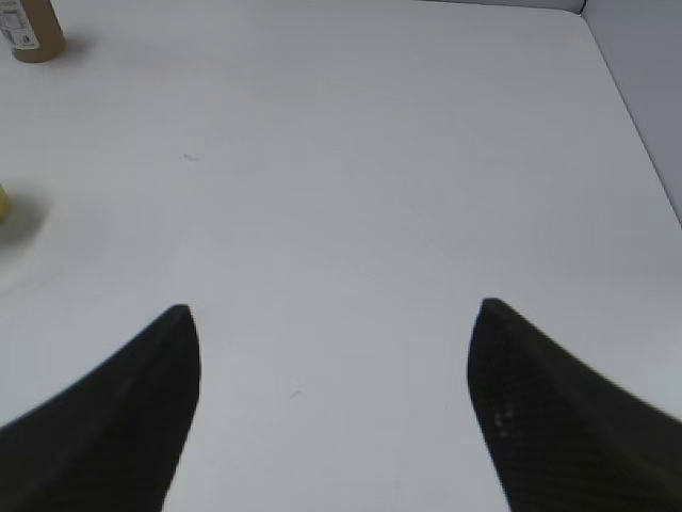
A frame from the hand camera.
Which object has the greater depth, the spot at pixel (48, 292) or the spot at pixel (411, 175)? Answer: the spot at pixel (411, 175)
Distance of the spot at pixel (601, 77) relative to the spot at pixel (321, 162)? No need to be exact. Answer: 31 cm
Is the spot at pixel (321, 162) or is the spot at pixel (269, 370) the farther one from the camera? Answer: the spot at pixel (321, 162)
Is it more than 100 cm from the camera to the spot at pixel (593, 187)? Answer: no
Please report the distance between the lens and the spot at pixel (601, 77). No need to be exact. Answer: 54 cm
